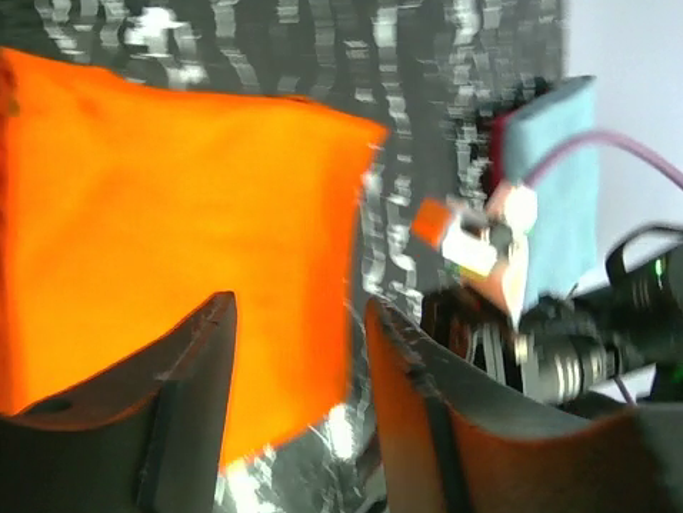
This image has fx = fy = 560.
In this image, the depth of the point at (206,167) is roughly 26.3 cm.
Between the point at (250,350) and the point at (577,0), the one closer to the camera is the point at (250,350).
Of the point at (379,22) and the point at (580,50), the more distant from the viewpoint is the point at (580,50).
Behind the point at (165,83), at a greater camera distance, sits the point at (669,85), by 42.6 cm.
